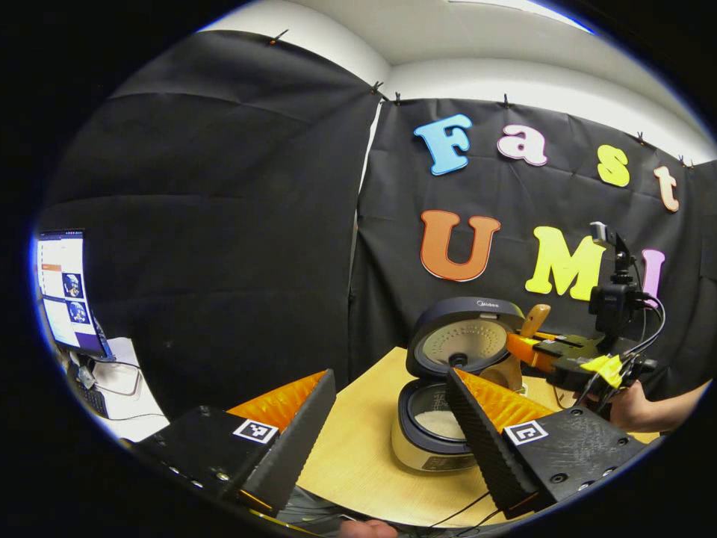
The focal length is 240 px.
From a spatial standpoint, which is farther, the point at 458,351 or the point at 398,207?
the point at 398,207

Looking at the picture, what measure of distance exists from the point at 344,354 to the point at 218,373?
0.623 metres

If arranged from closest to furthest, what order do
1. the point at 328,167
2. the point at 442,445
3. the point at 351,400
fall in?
the point at 442,445, the point at 351,400, the point at 328,167

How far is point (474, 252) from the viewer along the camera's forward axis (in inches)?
32.75

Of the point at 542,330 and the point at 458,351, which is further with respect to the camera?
the point at 542,330

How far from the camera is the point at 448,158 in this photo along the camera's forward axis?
2.853ft

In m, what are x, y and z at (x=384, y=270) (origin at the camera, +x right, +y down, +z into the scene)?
(0.106, 0.009, 0.977)

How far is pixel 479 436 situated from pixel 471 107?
126.8cm

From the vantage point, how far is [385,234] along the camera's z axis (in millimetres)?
979

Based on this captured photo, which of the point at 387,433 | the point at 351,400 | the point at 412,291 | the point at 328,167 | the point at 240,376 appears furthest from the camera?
the point at 412,291

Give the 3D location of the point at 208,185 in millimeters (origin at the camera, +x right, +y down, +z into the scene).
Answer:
(-423, -252, 521)

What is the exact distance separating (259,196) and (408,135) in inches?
29.59

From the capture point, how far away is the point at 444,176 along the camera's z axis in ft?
2.920

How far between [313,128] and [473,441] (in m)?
0.961

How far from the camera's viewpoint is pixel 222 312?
628 millimetres

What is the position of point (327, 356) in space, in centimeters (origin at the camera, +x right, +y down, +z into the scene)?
(-15.1, 43.9, 99.4)

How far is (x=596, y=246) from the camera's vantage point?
0.567 metres

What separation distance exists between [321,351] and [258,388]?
1.111 ft

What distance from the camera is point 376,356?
1019 mm

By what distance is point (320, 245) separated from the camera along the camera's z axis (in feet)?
2.908

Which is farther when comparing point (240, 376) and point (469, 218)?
point (469, 218)

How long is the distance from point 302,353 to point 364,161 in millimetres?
969

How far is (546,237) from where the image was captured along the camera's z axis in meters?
0.688
